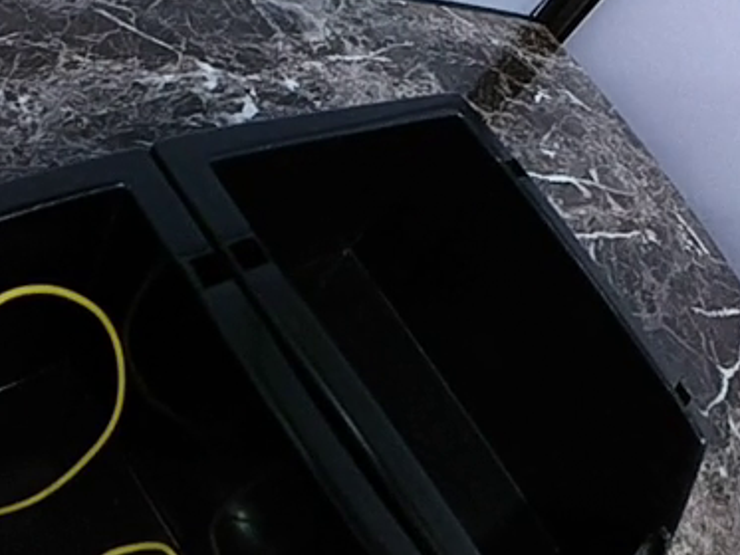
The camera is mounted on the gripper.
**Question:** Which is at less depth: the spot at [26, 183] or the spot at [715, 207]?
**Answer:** spot at [26, 183]

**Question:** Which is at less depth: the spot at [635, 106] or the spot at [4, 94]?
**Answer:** spot at [4, 94]

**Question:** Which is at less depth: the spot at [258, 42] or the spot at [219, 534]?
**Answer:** spot at [219, 534]

